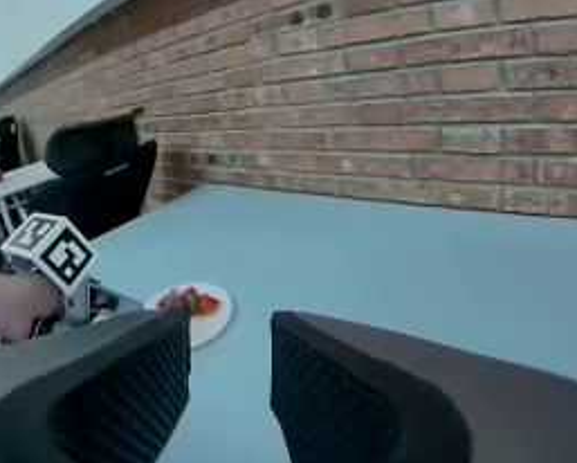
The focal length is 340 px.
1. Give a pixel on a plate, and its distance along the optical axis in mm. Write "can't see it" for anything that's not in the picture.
(214,324), 502 millimeters
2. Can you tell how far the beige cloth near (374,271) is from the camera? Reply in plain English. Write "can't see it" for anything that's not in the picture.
can't see it
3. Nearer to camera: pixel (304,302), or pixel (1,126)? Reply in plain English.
Pixel (304,302) and pixel (1,126) differ in depth, and the closer of them is pixel (304,302).
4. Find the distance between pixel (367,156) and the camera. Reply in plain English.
Pixel (367,156) is at a depth of 739 millimeters.
